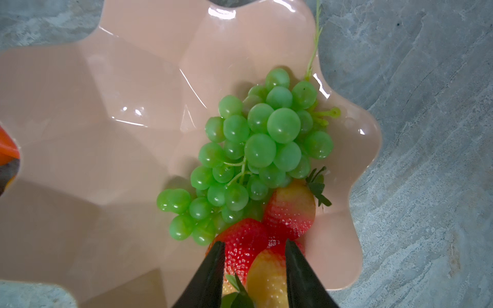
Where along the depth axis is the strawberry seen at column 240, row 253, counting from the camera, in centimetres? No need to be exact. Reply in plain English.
The camera sees the strawberry seen at column 240, row 253 at a depth of 12 centimetres.
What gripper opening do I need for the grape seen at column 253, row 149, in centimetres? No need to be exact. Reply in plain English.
A grasp on the grape seen at column 253, row 149 requires a jaw opening of about 2 centimetres.
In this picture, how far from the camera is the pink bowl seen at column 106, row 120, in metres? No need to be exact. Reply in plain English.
The pink bowl seen at column 106, row 120 sits 0.14 metres from the camera.
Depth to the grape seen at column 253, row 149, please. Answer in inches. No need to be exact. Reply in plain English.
The z-distance from the camera to the grape seen at column 253, row 149 is 4 inches.
